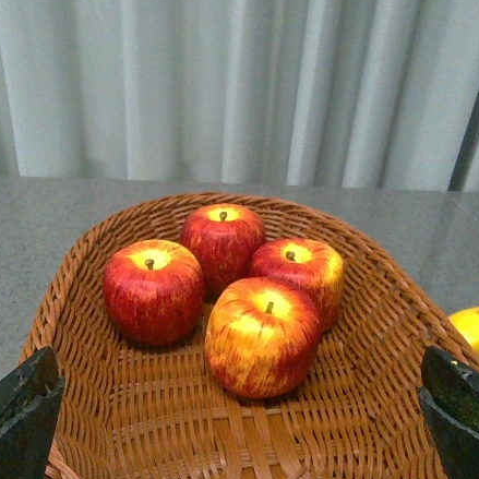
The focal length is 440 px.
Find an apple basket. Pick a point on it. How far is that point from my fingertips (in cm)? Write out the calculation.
Where the fingertips would meet: at (231, 353), depth ≈ 10.2 cm
Apple basket: at (153, 440), depth ≈ 24.4 cm
Ahead = object depth − fingertip depth = 24.4 − 10.2 = 14.2 cm
Right of the fingertips ≈ -3.1 cm
Down from the fingertips ≈ 7.9 cm
Distance = √(ahead² + right² + down²) = √(14.2² + (-3.1)² + 7.9²) = 16.5 cm
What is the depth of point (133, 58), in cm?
56.6
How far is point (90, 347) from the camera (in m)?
0.278
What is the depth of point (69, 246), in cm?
46.8
